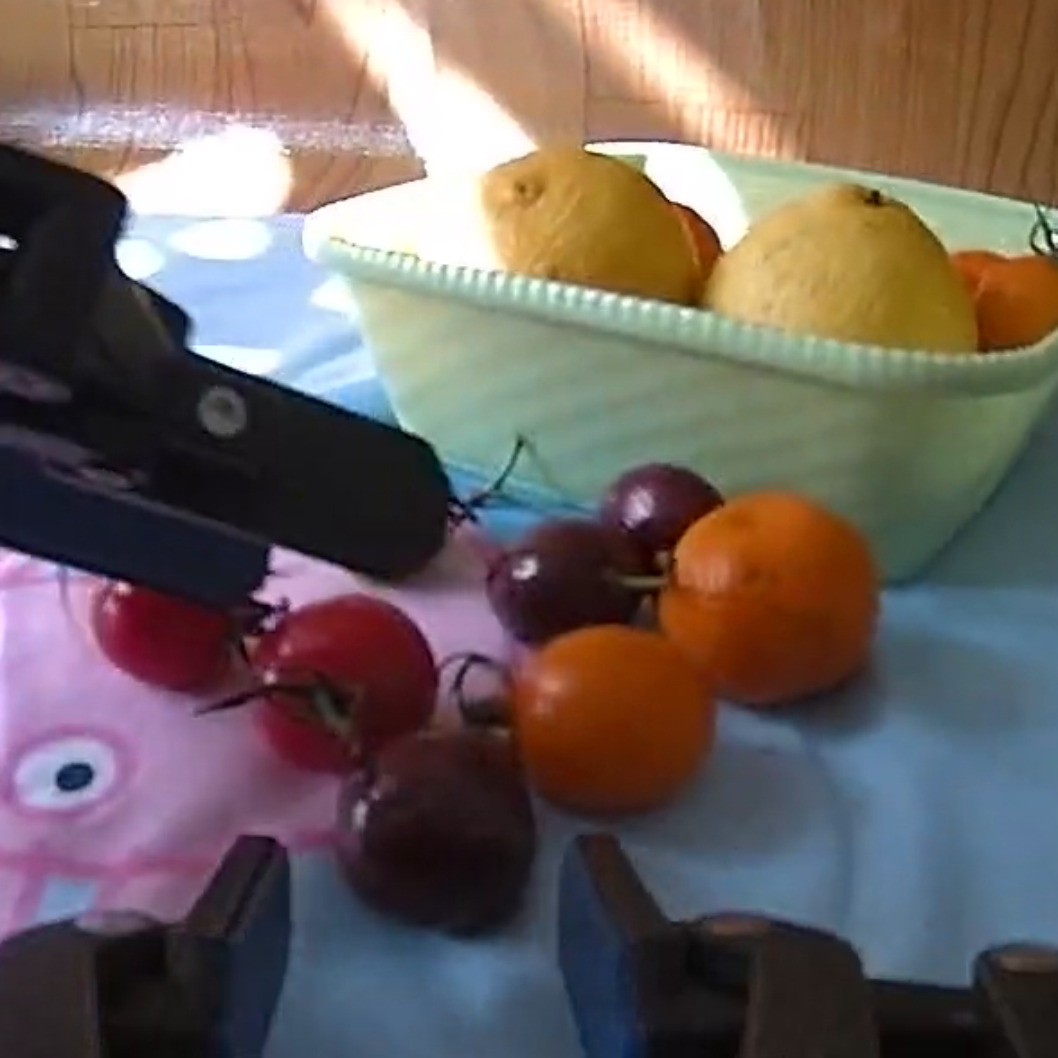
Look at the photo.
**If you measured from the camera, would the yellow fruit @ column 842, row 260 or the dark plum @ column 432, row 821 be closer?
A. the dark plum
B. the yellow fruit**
A

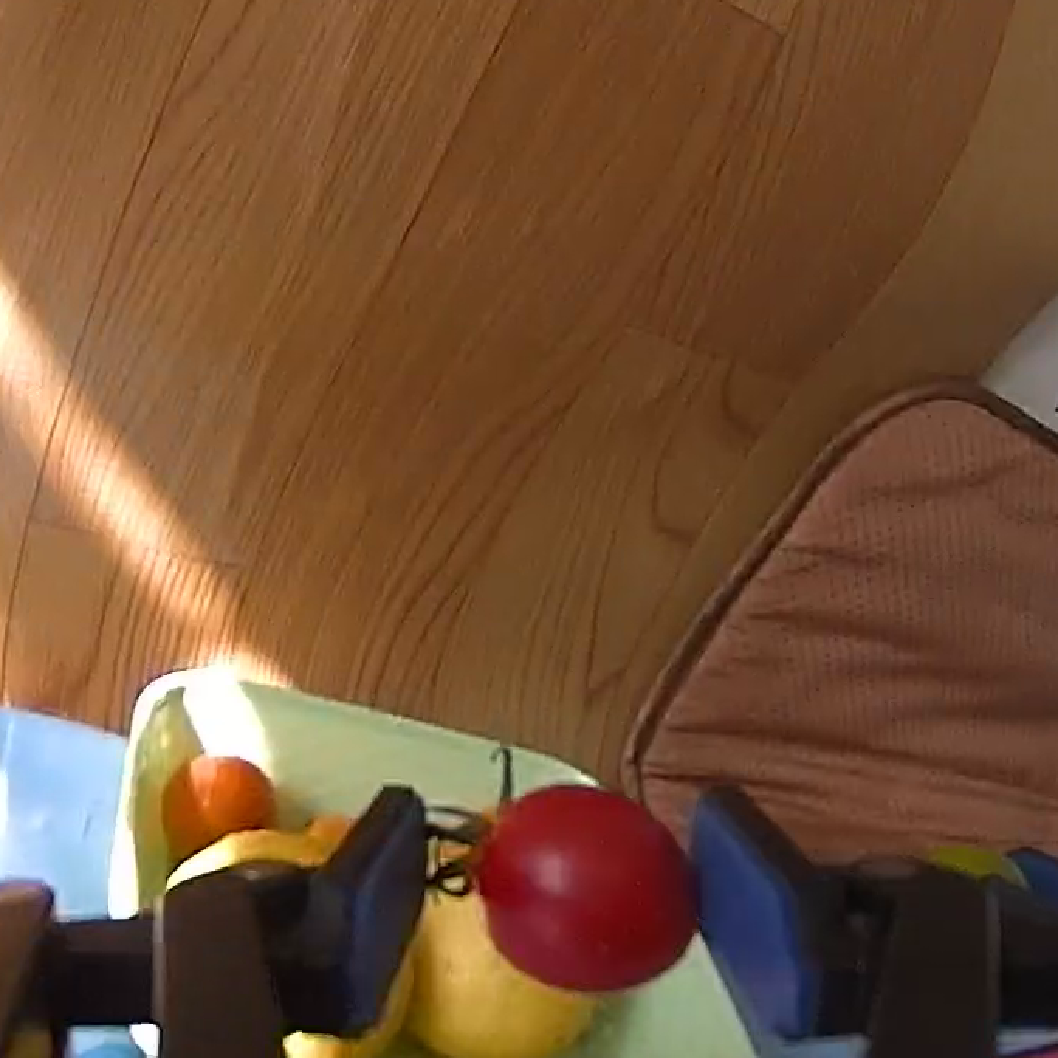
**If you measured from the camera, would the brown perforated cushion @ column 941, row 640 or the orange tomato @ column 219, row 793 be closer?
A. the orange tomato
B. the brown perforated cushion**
A

